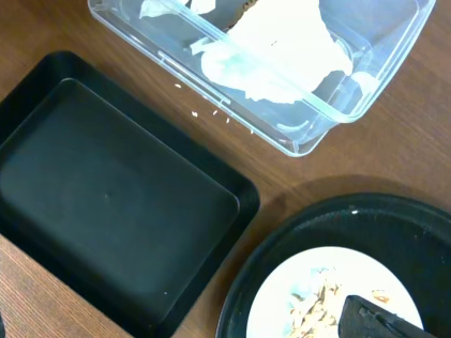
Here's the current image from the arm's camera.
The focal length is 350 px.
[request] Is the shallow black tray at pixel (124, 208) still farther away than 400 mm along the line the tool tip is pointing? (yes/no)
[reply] no
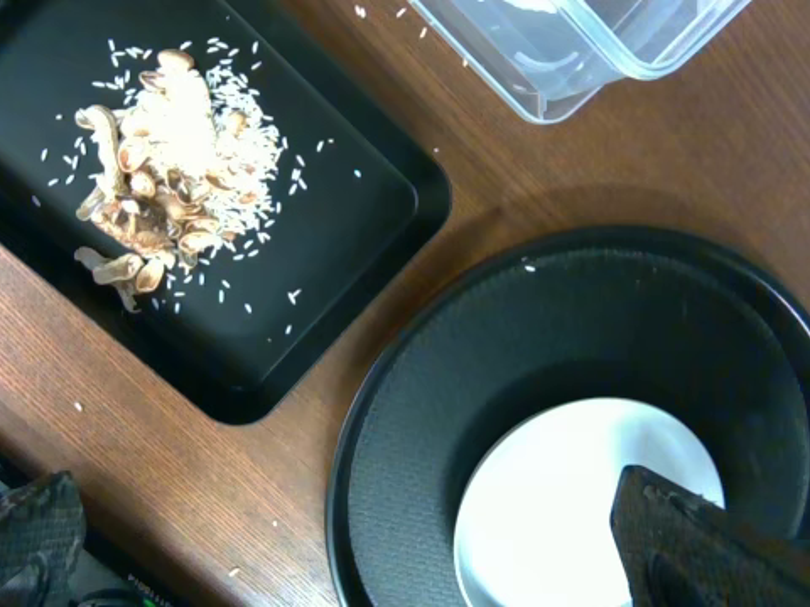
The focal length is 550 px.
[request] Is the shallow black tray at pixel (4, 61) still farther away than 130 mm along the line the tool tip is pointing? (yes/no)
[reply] yes
